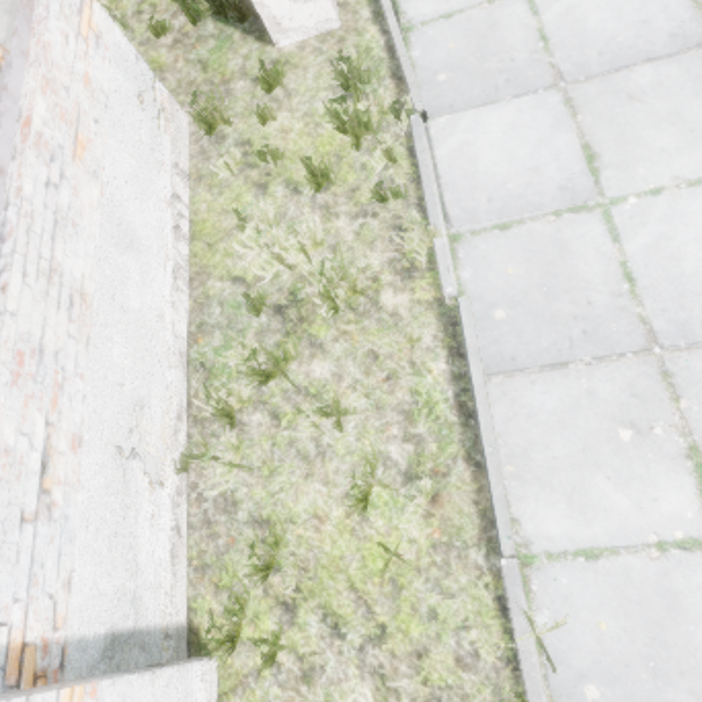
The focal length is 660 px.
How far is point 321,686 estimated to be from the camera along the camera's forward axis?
13.2 feet

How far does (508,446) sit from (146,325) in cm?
238

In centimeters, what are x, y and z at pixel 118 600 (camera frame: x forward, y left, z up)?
(362, 126, -130)

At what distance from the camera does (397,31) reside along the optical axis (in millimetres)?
5059

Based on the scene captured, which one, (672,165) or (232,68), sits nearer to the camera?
(672,165)

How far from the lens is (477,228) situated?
4.56m

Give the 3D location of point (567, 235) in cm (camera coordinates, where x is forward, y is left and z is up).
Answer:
(439, -137, 78)

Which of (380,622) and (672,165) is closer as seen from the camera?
(380,622)

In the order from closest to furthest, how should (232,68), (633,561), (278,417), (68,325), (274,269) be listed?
(68,325) → (633,561) → (278,417) → (274,269) → (232,68)

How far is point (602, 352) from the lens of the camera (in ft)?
13.6

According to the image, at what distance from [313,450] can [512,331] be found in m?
1.47

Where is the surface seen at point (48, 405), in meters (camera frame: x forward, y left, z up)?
(3.23, 1.53, -0.27)

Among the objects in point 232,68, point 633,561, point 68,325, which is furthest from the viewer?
point 232,68

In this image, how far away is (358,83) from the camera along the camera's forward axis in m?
4.66

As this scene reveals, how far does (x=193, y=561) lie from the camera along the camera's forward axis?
4.40 metres

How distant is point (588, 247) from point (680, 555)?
1.76 meters

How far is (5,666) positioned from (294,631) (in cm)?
176

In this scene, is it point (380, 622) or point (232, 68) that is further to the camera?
point (232, 68)

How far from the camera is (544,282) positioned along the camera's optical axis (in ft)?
14.3

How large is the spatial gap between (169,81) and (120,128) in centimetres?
176

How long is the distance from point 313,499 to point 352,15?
4.01 metres

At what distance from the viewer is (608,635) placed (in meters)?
3.77

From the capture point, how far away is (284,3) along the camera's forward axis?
16.6ft
